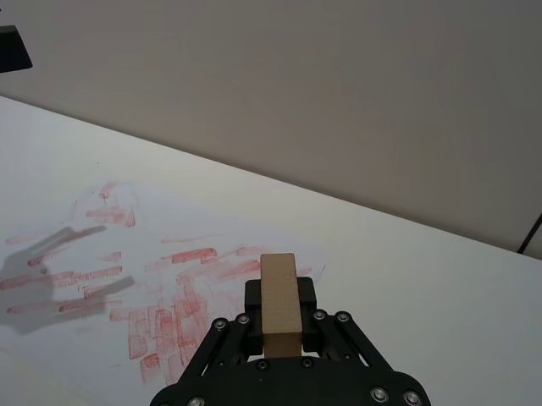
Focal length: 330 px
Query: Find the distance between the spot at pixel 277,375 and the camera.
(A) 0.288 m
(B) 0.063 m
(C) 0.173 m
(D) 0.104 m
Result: D
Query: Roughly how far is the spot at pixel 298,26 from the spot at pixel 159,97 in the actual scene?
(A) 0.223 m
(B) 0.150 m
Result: A
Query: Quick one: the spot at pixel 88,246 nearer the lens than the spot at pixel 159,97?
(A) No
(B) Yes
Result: B
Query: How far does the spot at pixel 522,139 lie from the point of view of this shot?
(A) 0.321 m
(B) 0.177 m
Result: A
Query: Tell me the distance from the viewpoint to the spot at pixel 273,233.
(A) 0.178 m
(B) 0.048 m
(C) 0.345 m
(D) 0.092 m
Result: C
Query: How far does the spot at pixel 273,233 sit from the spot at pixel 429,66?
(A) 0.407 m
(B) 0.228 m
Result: B
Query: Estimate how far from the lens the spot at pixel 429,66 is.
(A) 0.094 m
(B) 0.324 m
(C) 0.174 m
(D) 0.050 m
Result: B
